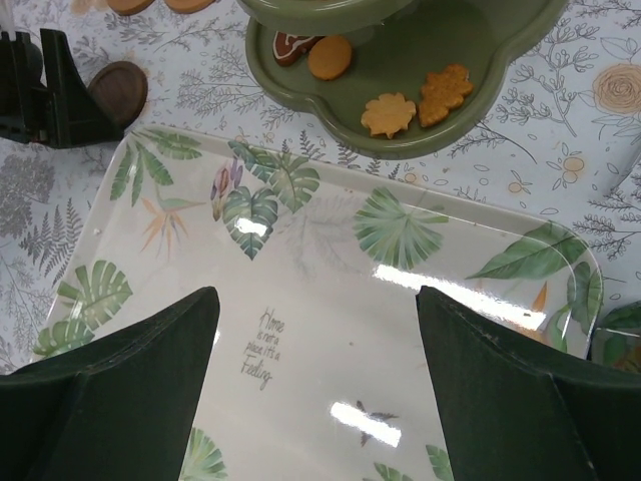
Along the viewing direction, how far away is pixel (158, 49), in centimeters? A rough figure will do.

around 44 centimeters

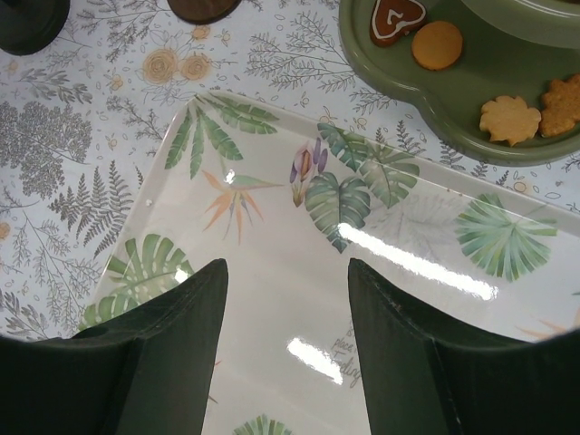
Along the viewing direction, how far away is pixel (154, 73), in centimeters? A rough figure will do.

around 37 centimeters

